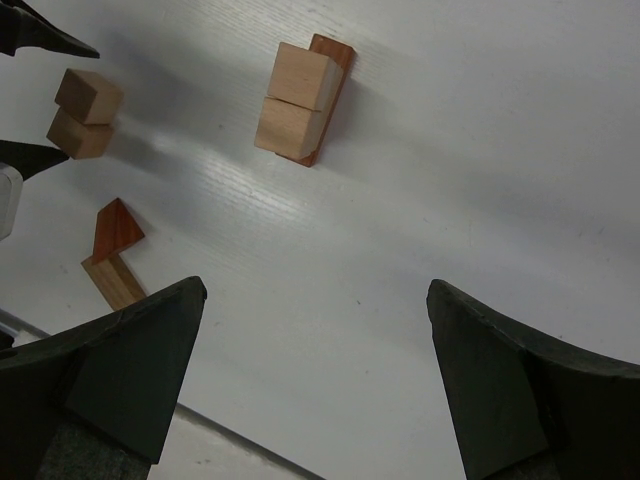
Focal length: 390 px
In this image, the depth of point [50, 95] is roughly 0.34 m.
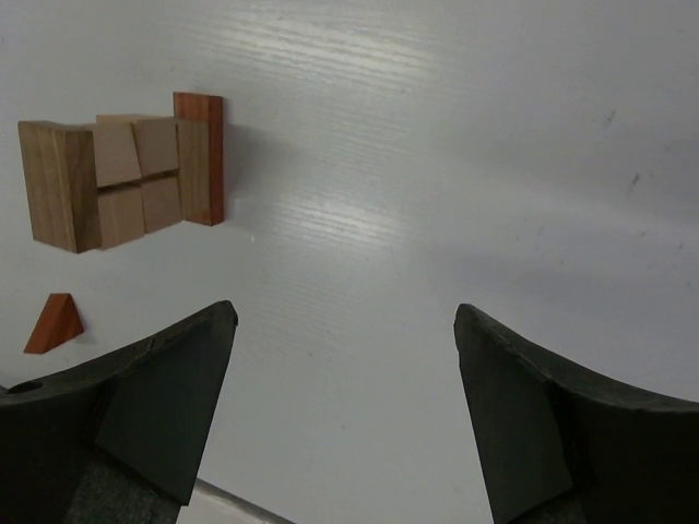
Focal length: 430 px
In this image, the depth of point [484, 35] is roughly 0.23 m.
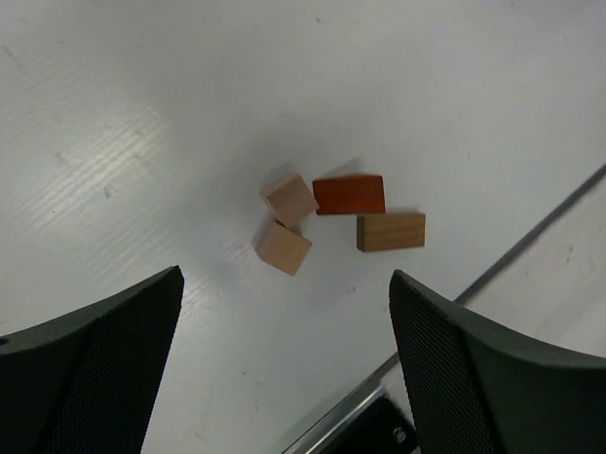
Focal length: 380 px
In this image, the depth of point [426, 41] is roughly 0.32 m.
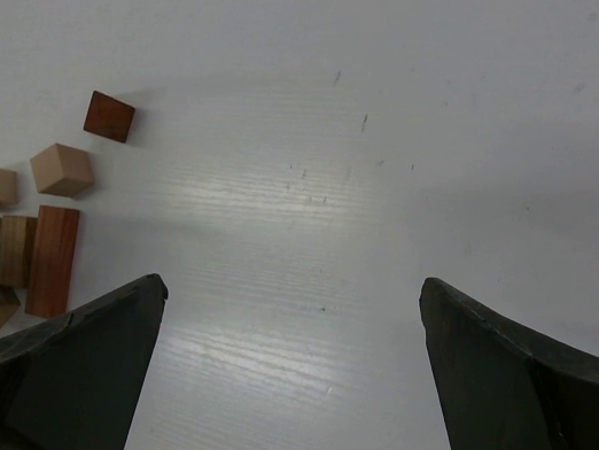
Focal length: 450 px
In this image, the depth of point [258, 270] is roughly 0.31 m.
